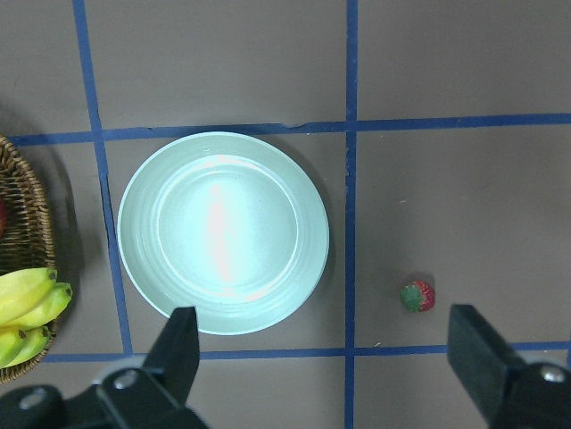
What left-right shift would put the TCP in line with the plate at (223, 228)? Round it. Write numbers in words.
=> left: eight centimetres
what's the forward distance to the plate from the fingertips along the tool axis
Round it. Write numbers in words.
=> twenty-five centimetres
